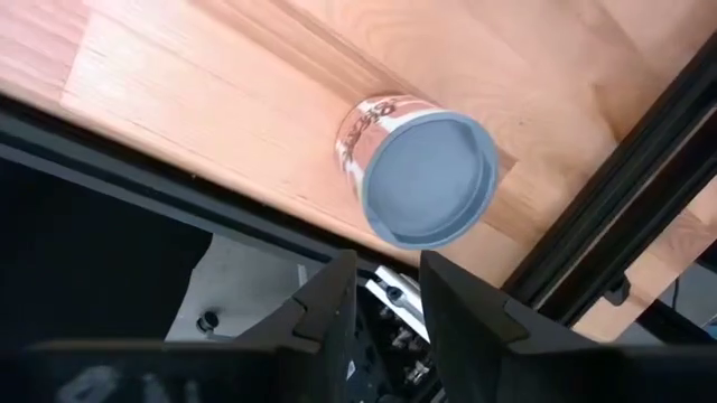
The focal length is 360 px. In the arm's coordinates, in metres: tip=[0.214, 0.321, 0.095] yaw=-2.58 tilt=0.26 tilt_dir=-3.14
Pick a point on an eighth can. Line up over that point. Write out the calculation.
Eighth can: at (420, 172)
Where the gripper would land: (357, 192)
Offset right in the picture ≈ 0.027 m
Offset up in the picture ≈ 0.007 m
Picture right, in the arm's axes = (cos(yaw), sin(yaw)) = (cos(-2.58), sin(-2.58)) = (-0.846, -0.533)
Picture up, in the arm's axes = (-sin(yaw), cos(yaw)) = (0.533, -0.846)
Move = offset right × picture right + offset up × picture up = 0.027 × (-0.846, -0.533) + 0.007 × (0.533, -0.846) = (-0.019, -0.020) m
New position = tip + move = (0.214, 0.321) + (-0.019, -0.020) = (0.195, 0.301) m
Length of the move = √((-0.019)² + (-0.020)²) = 0.028 m
Lined up before the move (within 0.02 m)? 0.028 ≥ 0.02, so no
